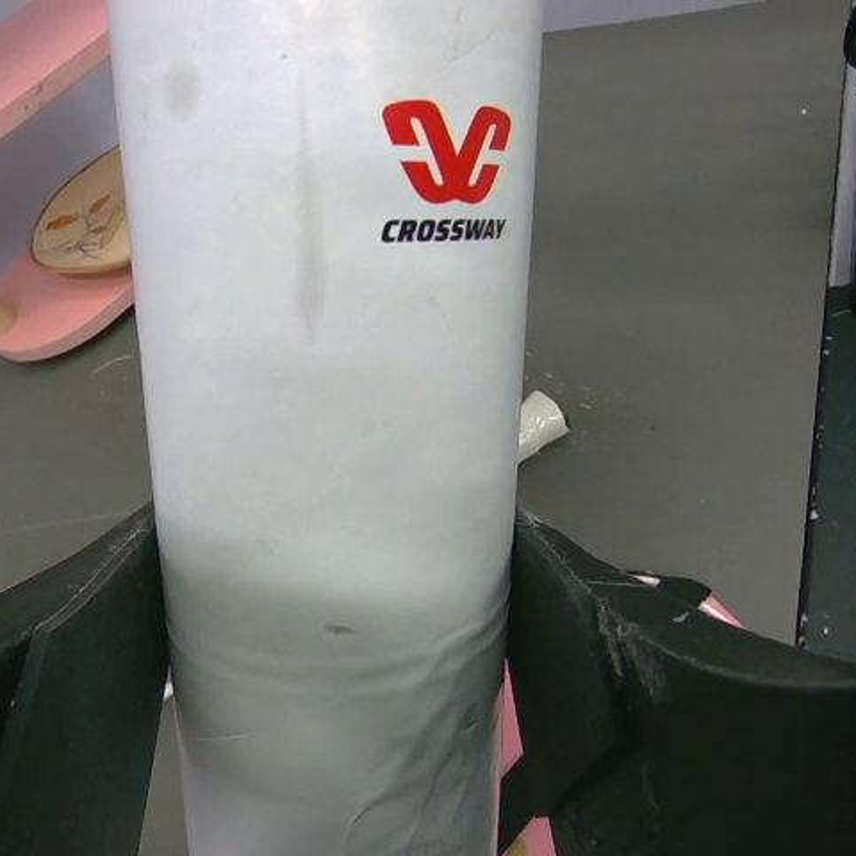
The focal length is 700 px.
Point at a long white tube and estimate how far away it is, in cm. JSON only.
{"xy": [329, 152], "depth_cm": 8.1}
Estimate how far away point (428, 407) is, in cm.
9.2
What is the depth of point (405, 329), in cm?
8.8
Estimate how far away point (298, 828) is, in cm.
10.8
